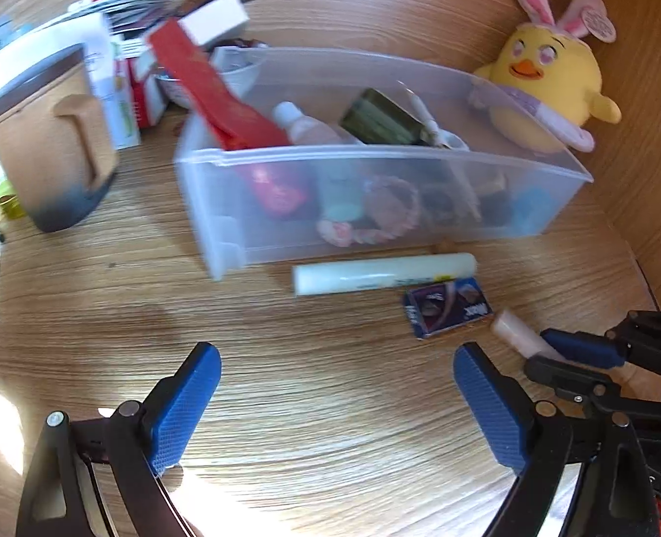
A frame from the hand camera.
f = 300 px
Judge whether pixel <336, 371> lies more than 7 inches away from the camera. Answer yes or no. no
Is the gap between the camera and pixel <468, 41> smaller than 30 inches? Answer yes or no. yes
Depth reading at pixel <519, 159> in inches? 5.1
